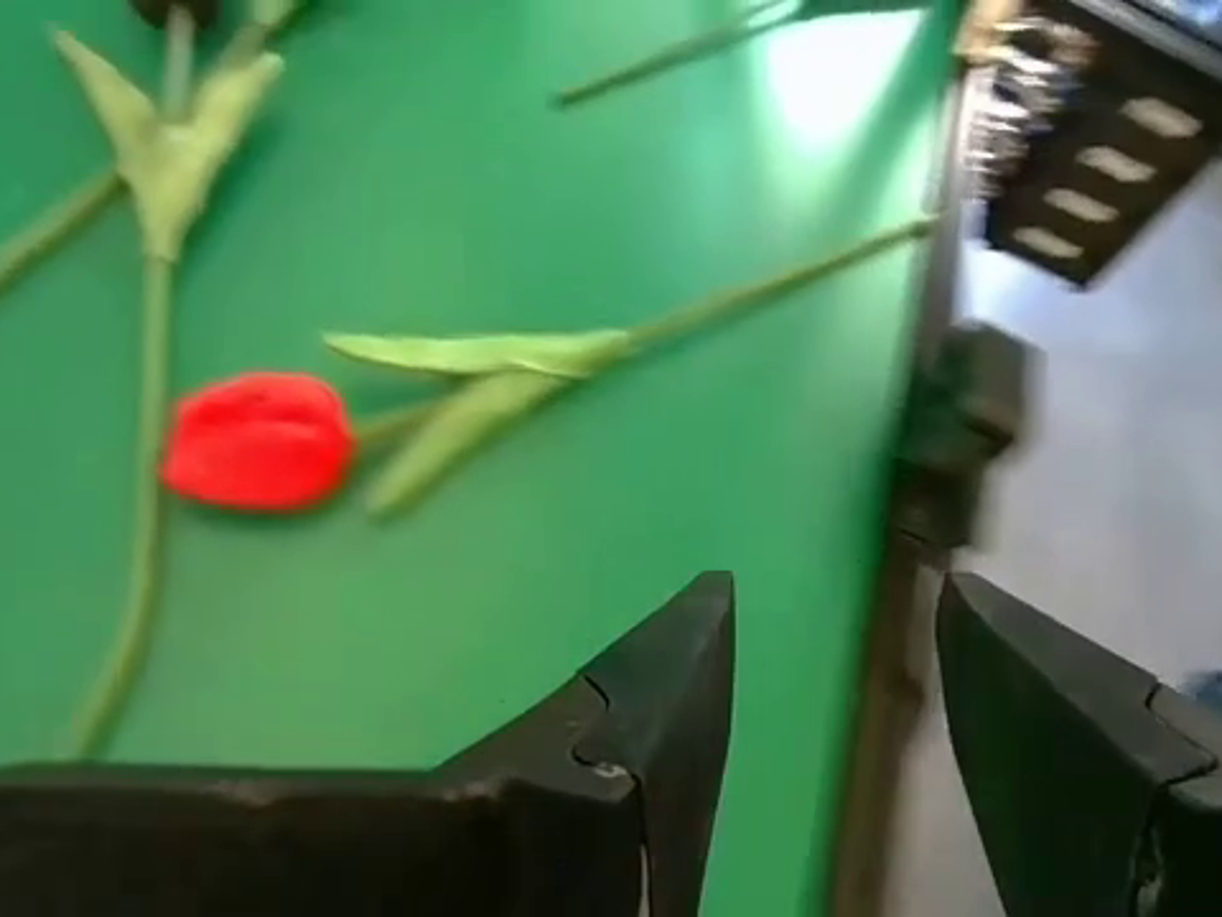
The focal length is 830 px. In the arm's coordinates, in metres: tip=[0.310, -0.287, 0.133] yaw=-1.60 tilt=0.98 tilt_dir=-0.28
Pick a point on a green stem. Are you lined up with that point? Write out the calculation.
Green stem: at (108, 699)
Spot straight below the gripper: (591, 808)
Gap right in the picture ≈ -0.116 m
Gap up in the picture ≈ 0.016 m
Picture right, in the arm's axes = (cos(yaw), sin(yaw)) = (cos(-1.60), sin(-1.60)) = (-0.029, -1.000)
Picture up, in the arm's axes = (-sin(yaw), cos(yaw)) = (1.000, -0.029)
Move = gap right · picture right + gap up · picture up = -0.116 · (-0.029, -1.000) + 0.016 · (1.000, -0.029) = (0.019, 0.116) m
Target = tip + move = (0.310, -0.287) + (0.019, 0.116) = (0.329, -0.171) m
Length of the move = √(0.019² + 0.116²) = 0.118 m
Lined up (within 0.02 m)? 0.118 ≥ 0.02, so no
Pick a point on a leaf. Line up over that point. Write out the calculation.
Leaf: at (561, 355)
Spot straight below the gripper: (591, 808)
Gap right in the picture ≈ -0.026 m
Gap up in the picture ≈ 0.139 m
Picture right, in the arm's axes = (cos(yaw), sin(yaw)) = (cos(-1.60), sin(-1.60)) = (-0.029, -1.000)
Picture up, in the arm's axes = (-sin(yaw), cos(yaw)) = (1.000, -0.029)
Move = gap right · picture right + gap up · picture up = -0.026 · (-0.029, -1.000) + 0.139 · (1.000, -0.029) = (0.140, 0.022) m
Target = tip + move = (0.310, -0.287) + (0.140, 0.022) = (0.450, -0.265) m
Length of the move = √(0.140² + 0.022²) = 0.142 m
Lined up before moving (within 0.02 m)? 0.142 ≥ 0.02, so no
